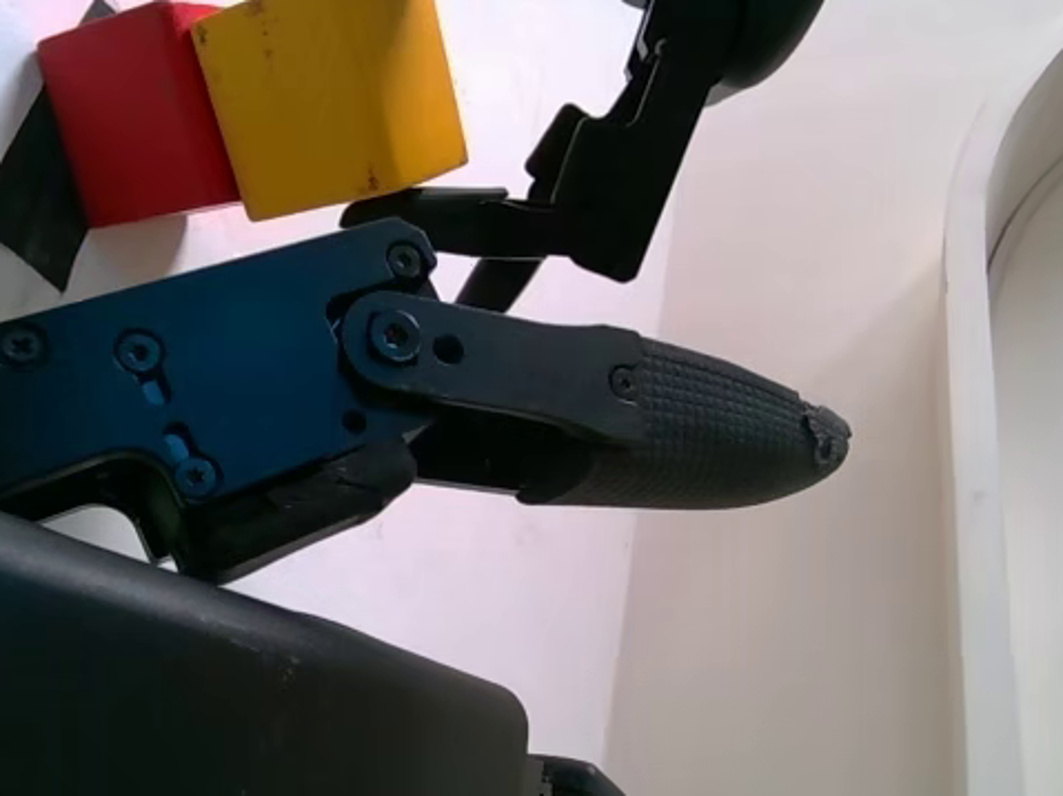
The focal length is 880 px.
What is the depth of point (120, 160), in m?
0.224
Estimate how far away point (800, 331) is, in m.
0.618
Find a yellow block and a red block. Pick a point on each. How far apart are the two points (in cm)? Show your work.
Yellow block: pixel (327, 69), depth ≈ 19.7 cm
Red block: pixel (123, 78), depth ≈ 21.3 cm
Gap across the image ≈ 5.3 cm
Depth gap = 21.3 - 19.7 = 1.6 cm
Straight-line distance = √(gap across the image² + depth gap²) = √(5.3² + 1.6²) = 5.5 cm
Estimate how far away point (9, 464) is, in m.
0.074
